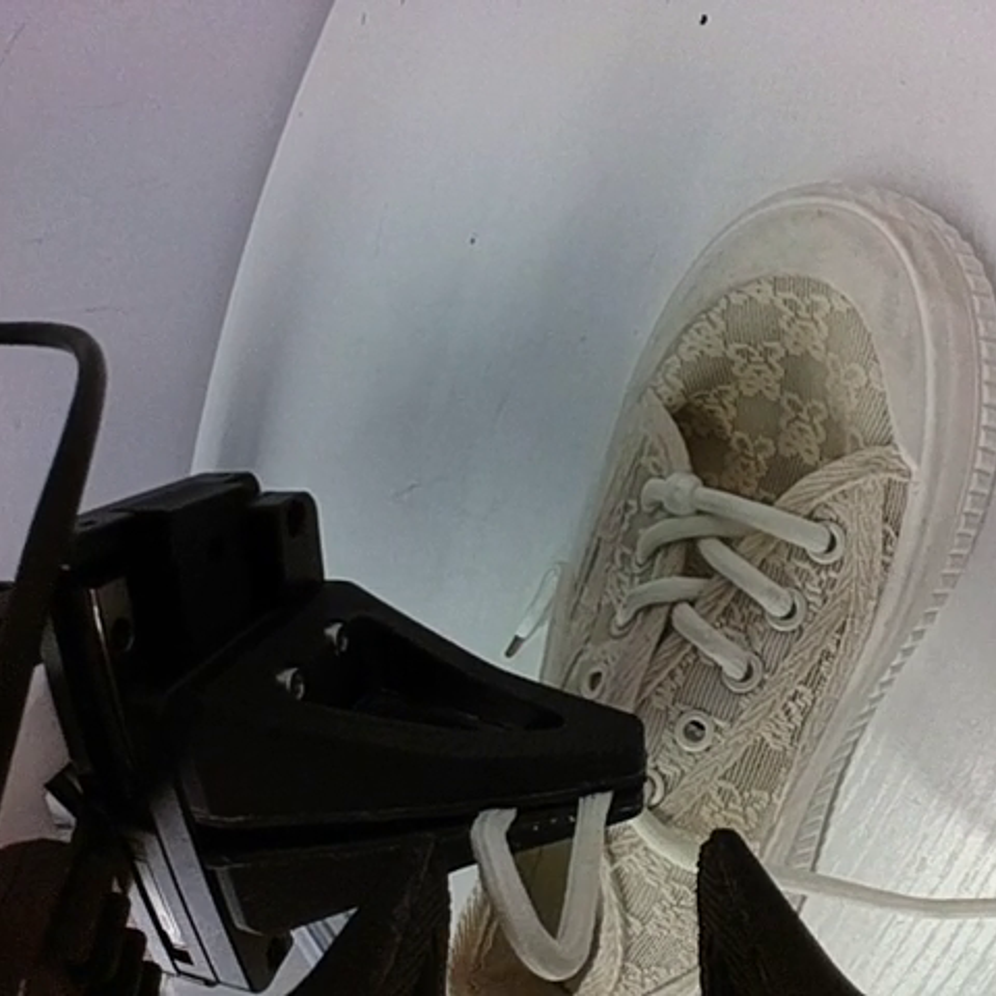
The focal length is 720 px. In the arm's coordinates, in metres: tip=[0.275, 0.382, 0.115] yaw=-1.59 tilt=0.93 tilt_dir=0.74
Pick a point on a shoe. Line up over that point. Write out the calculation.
Shoe: pixel (785, 519)
Where the gripper would land: (790, 772)
Error right in the image ≈ 0.002 m
Error up in the image ≈ 0.054 m
Image right, in the arm's axes = (cos(yaw), sin(yaw)) = (cos(-1.59), sin(-1.59)) = (-0.019, -1.000)
Image up, in the arm's axes = (-sin(yaw), cos(yaw)) = (1.000, -0.019)
Move = error right × image right + error up × image up = 0.002 × (-0.019, -1.000) + 0.054 × (1.000, -0.019) = (0.054, -0.003) m
Target = tip + move = (0.275, 0.382) + (0.054, -0.003) = (0.329, 0.379) m
Distance to move = √(0.054² + (-0.003)²) = 0.054 m
Already lined up (within 0.02 m)? 0.054 ≥ 0.02, so no
